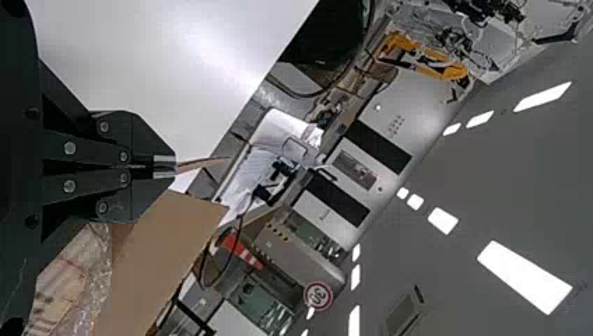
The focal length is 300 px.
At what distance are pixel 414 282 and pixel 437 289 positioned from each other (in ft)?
2.277

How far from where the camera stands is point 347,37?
1.120 metres

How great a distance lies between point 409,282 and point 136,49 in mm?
5008

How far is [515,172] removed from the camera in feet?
12.874

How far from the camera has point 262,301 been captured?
9997 mm

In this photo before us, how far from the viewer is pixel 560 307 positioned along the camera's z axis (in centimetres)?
206.5

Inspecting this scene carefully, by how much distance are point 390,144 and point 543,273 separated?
732.4 centimetres

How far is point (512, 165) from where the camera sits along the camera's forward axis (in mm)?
4082

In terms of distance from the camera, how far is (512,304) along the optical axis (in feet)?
8.088

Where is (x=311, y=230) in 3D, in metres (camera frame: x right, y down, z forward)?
(0.467, 2.070, 9.894)

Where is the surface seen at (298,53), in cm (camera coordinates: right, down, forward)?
(0.7, -43.9, 117.2)

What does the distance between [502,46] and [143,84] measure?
19.001 ft

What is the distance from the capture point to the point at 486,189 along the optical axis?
4340 millimetres

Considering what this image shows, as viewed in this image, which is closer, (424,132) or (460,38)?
(460,38)

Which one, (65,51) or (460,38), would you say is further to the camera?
(460,38)

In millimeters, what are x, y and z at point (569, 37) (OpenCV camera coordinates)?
(1975, -940, 2174)

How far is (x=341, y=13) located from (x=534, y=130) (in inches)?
173.86

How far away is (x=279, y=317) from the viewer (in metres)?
9.840

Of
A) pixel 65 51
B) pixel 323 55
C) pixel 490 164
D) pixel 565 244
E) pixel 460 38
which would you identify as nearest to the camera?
pixel 65 51

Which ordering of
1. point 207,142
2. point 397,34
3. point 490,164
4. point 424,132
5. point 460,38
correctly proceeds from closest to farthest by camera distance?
point 207,142 → point 460,38 → point 490,164 → point 397,34 → point 424,132

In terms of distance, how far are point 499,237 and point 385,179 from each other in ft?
20.385

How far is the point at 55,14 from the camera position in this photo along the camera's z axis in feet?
0.710

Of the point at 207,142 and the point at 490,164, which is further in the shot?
the point at 490,164
